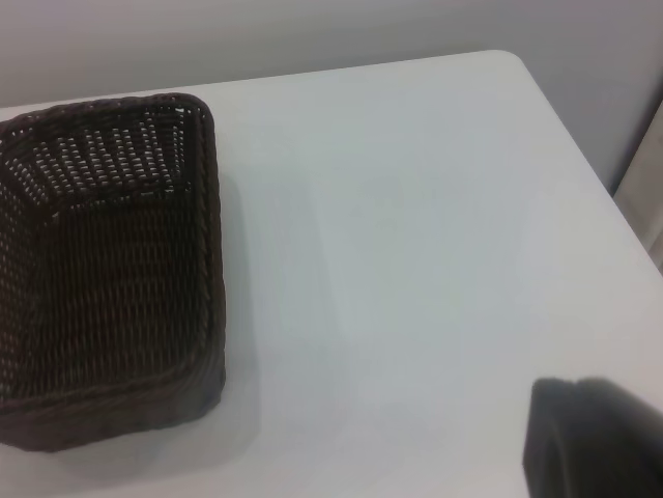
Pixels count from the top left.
sensor-to-black basket located at x=109, y=270 distance (meters)	0.55
nearest to cam (the spot at x=312, y=28|the spot at x=24, y=141)	spot at x=24, y=141
estimated 3D distance, the black basket located at x=109, y=270 to the spot at x=377, y=389 (meters)	0.25
estimated 3D distance, the spot at x=312, y=28 to the spot at x=375, y=99 (meters)	0.13
3D distance between the spot at x=531, y=230 and the spot at x=274, y=35 (meters)	0.39
depth at the spot at x=375, y=99 (meters)	0.71
